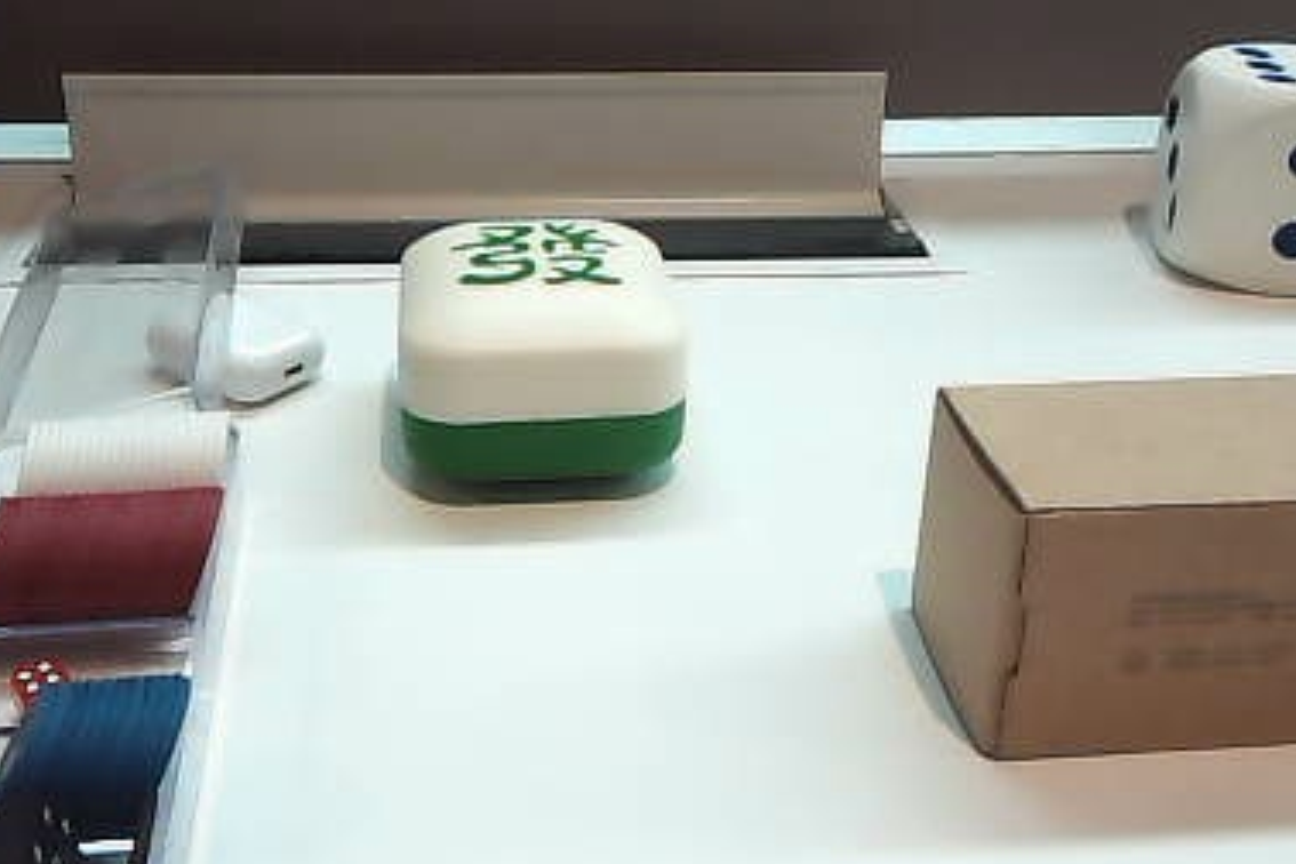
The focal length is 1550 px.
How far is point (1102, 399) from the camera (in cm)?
38.6
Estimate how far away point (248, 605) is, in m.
0.419
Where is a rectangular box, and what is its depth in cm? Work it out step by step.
Position in the image: (1160, 564)
Edge pixels: (1278, 378), (1291, 738)
Size in pixels = √((1291 − 1278)² + (738 − 378)²) = 360 px
Physical size ≈ 8.8 cm
Depth = focal length × physical size ÷ size in pixels = 1550 × 8.8 ÷ 360 = 37.9 cm
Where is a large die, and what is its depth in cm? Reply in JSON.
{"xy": [1284, 193], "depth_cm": 59.5}
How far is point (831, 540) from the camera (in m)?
0.450
